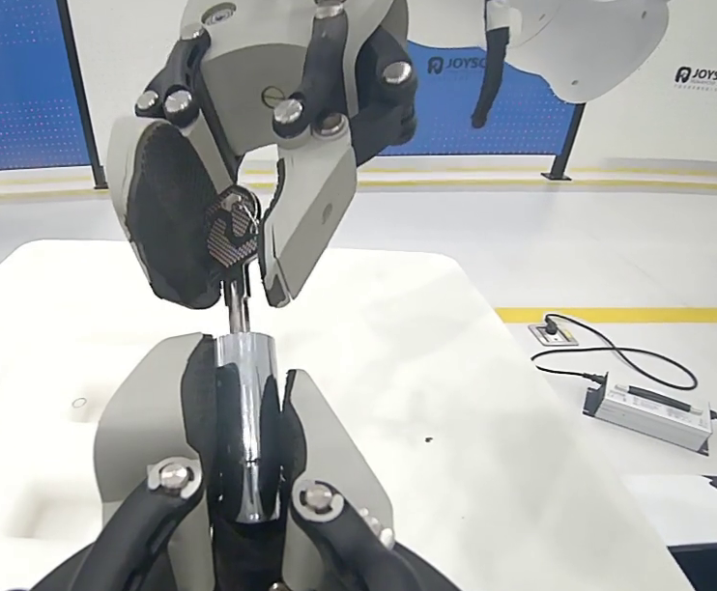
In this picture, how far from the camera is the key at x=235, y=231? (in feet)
0.5
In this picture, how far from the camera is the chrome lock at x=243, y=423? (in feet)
0.3
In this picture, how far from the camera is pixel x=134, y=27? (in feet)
8.3
